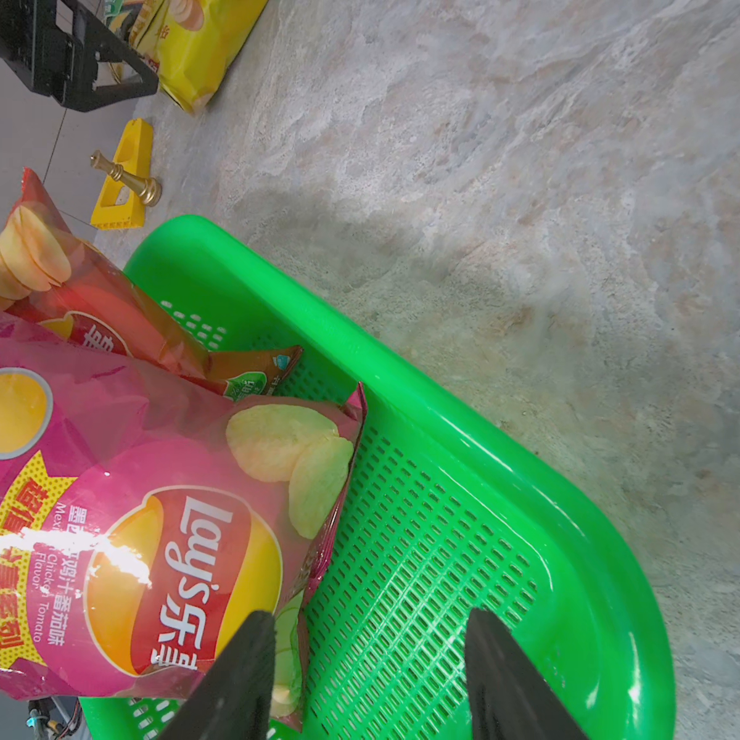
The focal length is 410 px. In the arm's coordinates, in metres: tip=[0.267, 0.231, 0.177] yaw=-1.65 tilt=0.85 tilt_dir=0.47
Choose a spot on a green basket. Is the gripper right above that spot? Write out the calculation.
Green basket: at (467, 528)
Going straight down, the gripper lands at: (519, 554)
Offset right in the image ≈ -0.029 m
Offset up in the image ≈ 0.012 m
Image right, in the arm's axes = (cos(yaw), sin(yaw)) = (cos(-1.65), sin(-1.65)) = (-0.079, -0.997)
Image up, in the arm's axes = (-sin(yaw), cos(yaw)) = (0.997, -0.079)
Move = offset right * image right + offset up * image up = -0.029 * (-0.079, -0.997) + 0.012 * (0.997, -0.079) = (0.014, 0.028) m
Goal = tip + move = (0.267, 0.231) + (0.014, 0.028) = (0.281, 0.259) m
Length of the move = sqrt(0.014^2 + 0.028^2) = 0.031 m
Lined up (within 0.02 m)? 0.031 >= 0.02, so no
